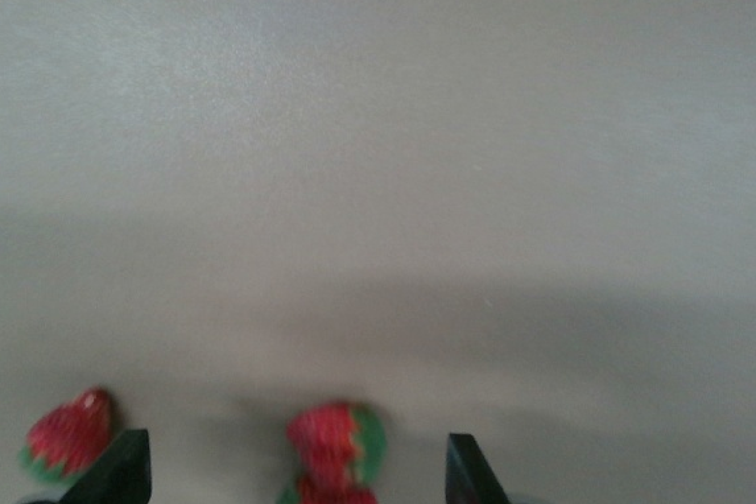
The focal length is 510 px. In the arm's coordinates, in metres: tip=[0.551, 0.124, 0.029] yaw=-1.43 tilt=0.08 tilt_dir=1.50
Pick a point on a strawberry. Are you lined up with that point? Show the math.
Strawberry: pixel (67, 440)
Where the gripper would land: (314, 406)
Error right in the image ≈ -0.091 m
Error up in the image ≈ -0.009 m
Image right, in the arm's axes = (cos(yaw), sin(yaw)) = (cos(-1.43), sin(-1.43)) = (0.140, -0.990)
Image up, in the arm's axes = (-sin(yaw), cos(yaw)) = (0.990, 0.140)
Move = error right * image right + error up * image up = -0.091 * (0.140, -0.990) + (-0.009) * (0.990, 0.140) = (-0.022, 0.089) m
Target = tip + move = (0.551, 0.124) + (-0.022, 0.089) = (0.529, 0.213) m
Length of the move = sqrt((-0.022)^2 + 0.089^2) = 0.092 m
Lined up (within 0.02 m)? 0.092 >= 0.02, so no
